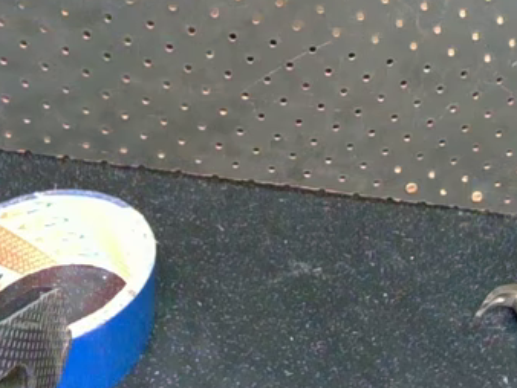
Input: If the gripper were to line up with the pegboard at 479,35, would it shift left or right? Answer in JSON.
Output: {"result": "right"}
Input: The tape roll at 65,236: left or right of the hand? Answer in JSON.
Output: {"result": "left"}
Input: Need depth of the tape roll at 65,236 from the camera. Measure in centimeters. Answer in JSON.
Output: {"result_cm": 25.4}
Input: Along the approach direction, how far is the pegboard at 479,35 past the fingertips (centimeters)? Answer in JSON.
Output: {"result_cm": 24.9}
